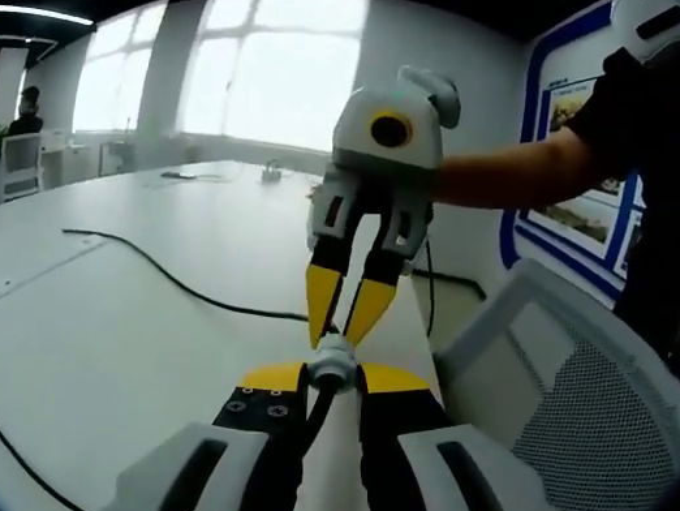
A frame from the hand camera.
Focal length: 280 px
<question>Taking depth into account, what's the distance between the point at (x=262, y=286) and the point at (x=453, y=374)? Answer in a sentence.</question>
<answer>Between the point at (x=262, y=286) and the point at (x=453, y=374), the distance is 291mm.</answer>
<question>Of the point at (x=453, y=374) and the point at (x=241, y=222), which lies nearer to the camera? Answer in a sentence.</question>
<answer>Between the point at (x=241, y=222) and the point at (x=453, y=374), the nearer to the camera turns out to be the point at (x=453, y=374).</answer>
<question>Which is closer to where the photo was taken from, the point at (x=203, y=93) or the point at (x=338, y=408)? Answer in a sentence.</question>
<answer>Between the point at (x=203, y=93) and the point at (x=338, y=408), the one closer to the camera is the point at (x=338, y=408).</answer>
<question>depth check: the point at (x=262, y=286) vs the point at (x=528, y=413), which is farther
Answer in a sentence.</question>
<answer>Comparing how far the point at (x=262, y=286) and the point at (x=528, y=413) are from the camera, the farther is the point at (x=262, y=286).</answer>
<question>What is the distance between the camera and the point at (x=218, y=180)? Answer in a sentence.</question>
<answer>The point at (x=218, y=180) lies at roughly 1094mm from the camera.</answer>
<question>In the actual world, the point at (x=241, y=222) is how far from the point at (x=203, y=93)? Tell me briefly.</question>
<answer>Straight-line distance, the point at (x=241, y=222) to the point at (x=203, y=93): 2472mm.</answer>
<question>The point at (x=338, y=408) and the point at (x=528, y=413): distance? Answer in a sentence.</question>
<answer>The estimated distance from the point at (x=528, y=413) to the point at (x=338, y=408) is 177mm.</answer>
